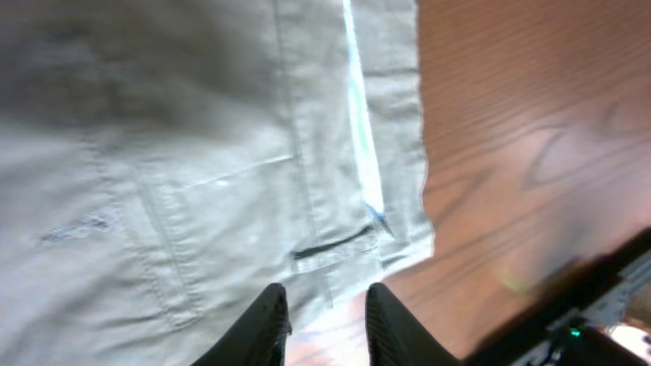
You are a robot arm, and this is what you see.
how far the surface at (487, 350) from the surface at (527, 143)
Roughly 9.1 inches.
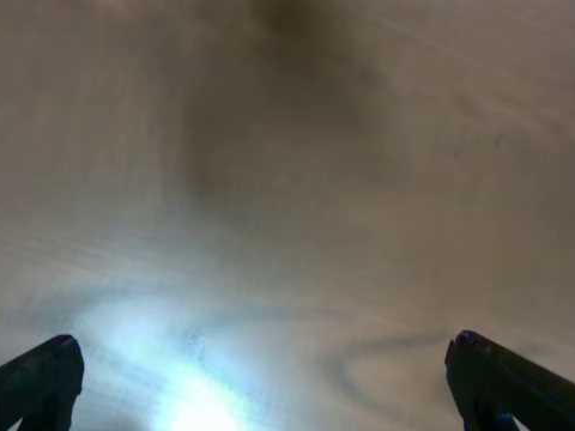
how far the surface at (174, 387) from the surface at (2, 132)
Roughly 8.3 inches.
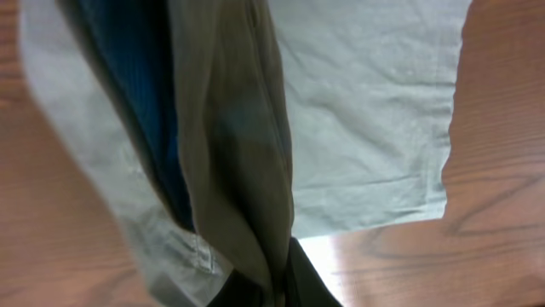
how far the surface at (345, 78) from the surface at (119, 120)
Roughly 7.8 inches.
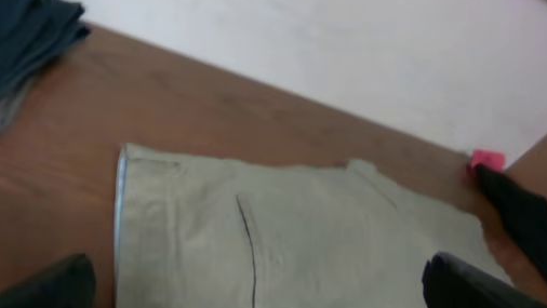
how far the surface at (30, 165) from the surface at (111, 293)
Roughly 5.4 inches.
